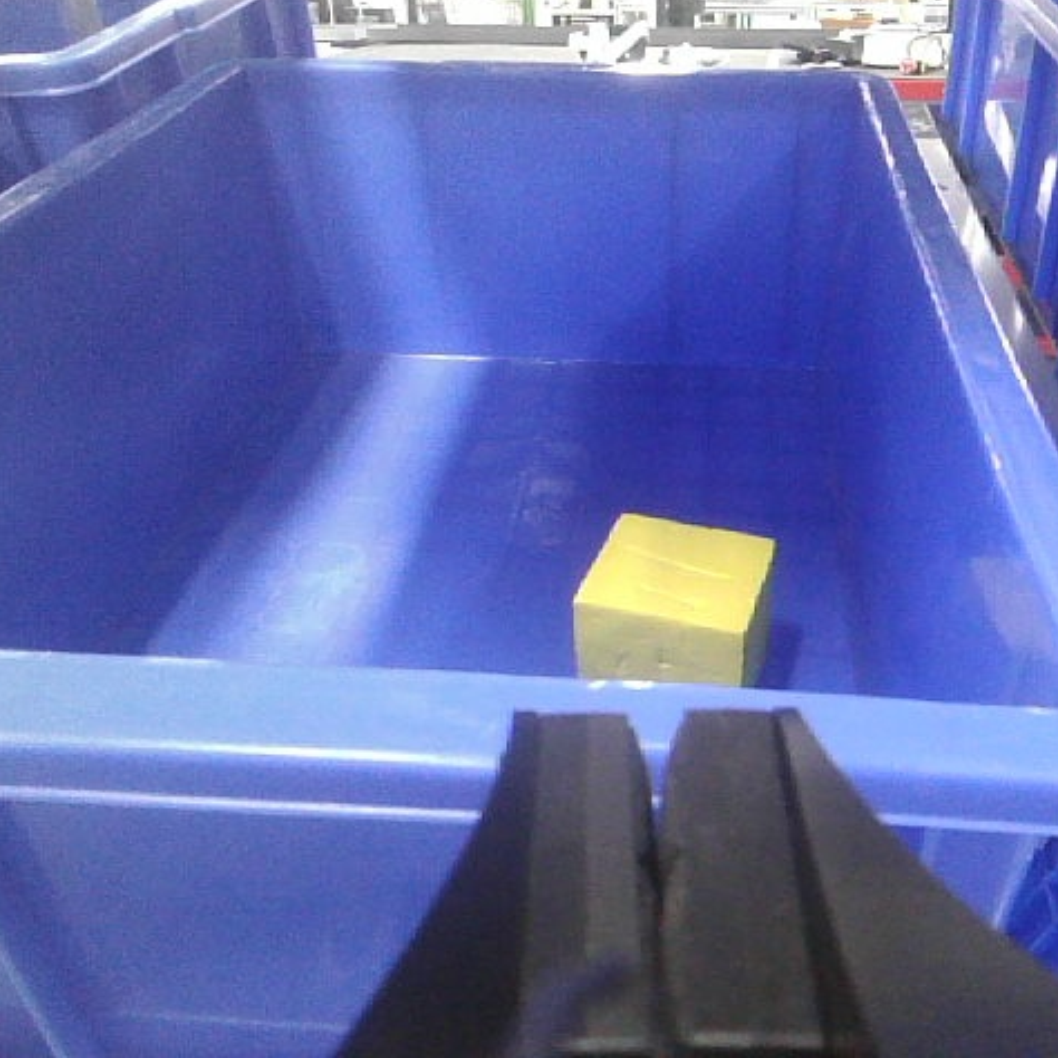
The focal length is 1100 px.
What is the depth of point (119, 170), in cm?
46.1
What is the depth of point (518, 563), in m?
0.495
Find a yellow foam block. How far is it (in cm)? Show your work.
Pixel: (670, 601)
Edge pixels: (577, 593), (766, 606)
Span in the image = sqrt((766 - 577)^2 + (606 - 593)^2) = 189 px
Physical span ≈ 6.5 cm
Distance from the camera = focal length * physical span / span in the image = 1100 * 6.5 / 189 = 37.8 cm
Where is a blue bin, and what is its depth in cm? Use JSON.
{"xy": [318, 405], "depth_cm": 61.0}
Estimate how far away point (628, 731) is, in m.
0.105
